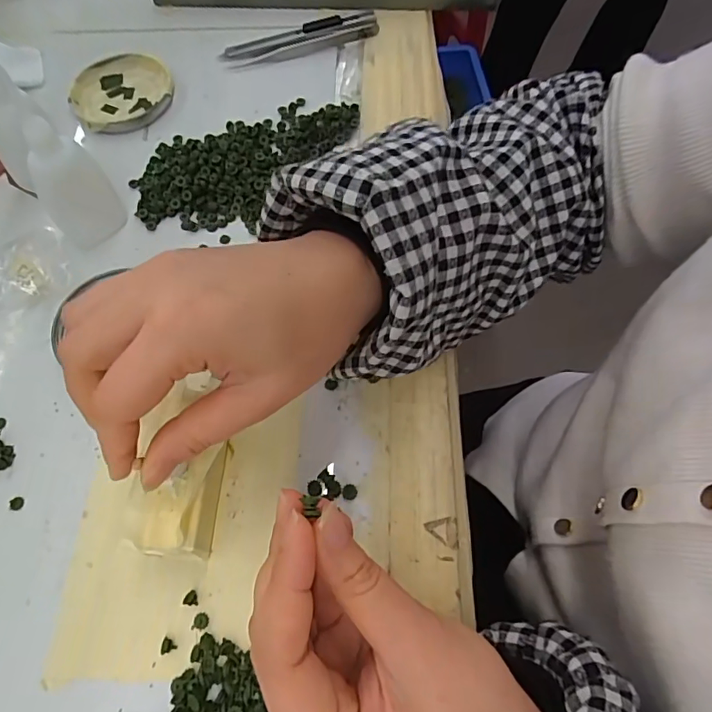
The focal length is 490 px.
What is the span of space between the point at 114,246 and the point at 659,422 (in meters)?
0.328

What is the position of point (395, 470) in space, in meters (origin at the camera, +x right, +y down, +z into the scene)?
(0.020, 0.062, 0.264)

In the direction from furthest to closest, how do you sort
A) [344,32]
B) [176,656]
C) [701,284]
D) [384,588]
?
[344,32], [701,284], [176,656], [384,588]

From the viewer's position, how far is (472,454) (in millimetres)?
420

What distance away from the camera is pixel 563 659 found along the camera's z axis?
0.647ft

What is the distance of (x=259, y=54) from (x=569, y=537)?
427mm

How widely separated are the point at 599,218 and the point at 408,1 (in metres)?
0.278

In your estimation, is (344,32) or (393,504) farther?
(344,32)

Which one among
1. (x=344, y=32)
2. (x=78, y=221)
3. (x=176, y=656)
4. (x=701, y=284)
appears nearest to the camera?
(x=176, y=656)

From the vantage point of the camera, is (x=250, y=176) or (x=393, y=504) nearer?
(x=393, y=504)

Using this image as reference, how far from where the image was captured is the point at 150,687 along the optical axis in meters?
0.211

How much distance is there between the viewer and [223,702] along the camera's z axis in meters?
0.207

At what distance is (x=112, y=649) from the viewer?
0.713 feet

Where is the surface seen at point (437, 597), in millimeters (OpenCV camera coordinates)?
(38, 117, 237)

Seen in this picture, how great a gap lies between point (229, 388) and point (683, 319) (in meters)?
0.211

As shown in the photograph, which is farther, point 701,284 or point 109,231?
point 109,231

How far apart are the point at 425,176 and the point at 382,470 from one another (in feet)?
0.479

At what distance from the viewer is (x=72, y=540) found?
23.8cm

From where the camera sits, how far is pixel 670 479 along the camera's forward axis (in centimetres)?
21.9

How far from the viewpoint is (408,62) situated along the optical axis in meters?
0.405

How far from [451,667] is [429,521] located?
0.307 ft

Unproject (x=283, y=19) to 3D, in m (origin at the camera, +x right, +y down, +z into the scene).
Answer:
(-0.065, -0.290, 0.439)

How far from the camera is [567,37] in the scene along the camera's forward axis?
1244 millimetres
